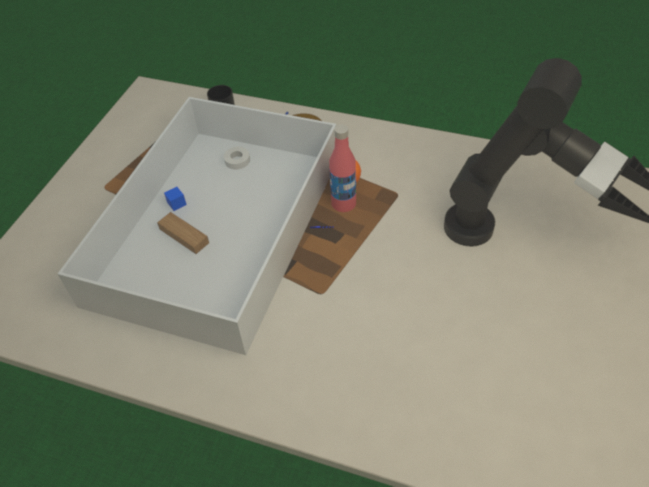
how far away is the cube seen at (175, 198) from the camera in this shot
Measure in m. In this image, the depth of the cube seen at (175, 198) is roughly 1.58 meters.
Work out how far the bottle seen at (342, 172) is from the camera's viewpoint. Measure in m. From the lens, the bottle seen at (342, 172) is about 1.48 meters away.
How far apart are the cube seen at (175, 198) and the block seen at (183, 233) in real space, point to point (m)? A string stretched from the cube seen at (175, 198) to the block seen at (183, 233) would measure 0.11 meters.
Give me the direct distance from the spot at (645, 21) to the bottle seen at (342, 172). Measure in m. Measured point to point, the spot at (645, 21) and the bottle seen at (342, 172) are 2.96 meters apart.
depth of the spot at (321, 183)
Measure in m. The spot at (321, 183) has a depth from the camera of 1.59 meters.
